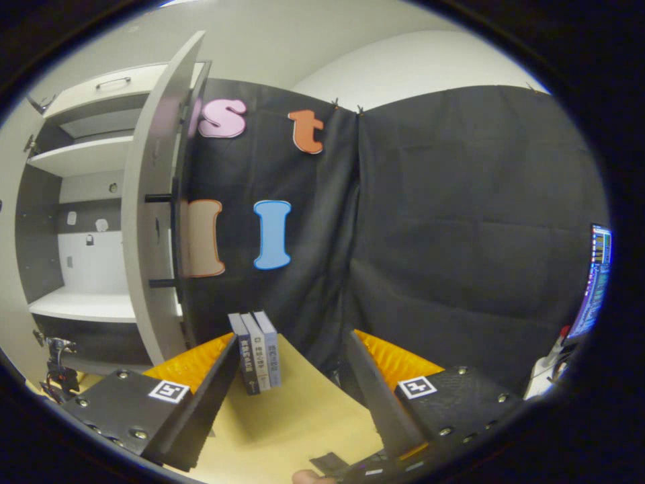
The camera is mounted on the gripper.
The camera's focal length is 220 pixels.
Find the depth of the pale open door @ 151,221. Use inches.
Depth: 7.6 in.
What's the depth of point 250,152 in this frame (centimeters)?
Approximately 72.3 cm.
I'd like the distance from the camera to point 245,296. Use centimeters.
Point 245,296 sits about 78.6 cm away.
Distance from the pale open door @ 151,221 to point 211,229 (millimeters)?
~524 mm
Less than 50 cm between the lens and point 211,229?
No
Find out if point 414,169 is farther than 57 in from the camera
No
